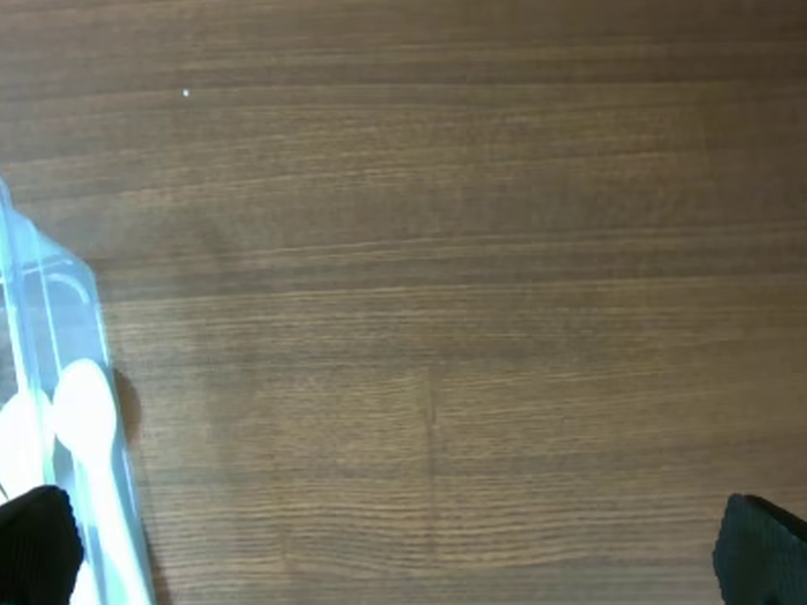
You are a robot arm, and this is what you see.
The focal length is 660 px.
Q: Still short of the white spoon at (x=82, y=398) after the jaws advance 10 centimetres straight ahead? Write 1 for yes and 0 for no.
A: 1
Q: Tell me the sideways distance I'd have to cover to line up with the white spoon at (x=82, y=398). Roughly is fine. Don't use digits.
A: Sixteen centimetres to the left.
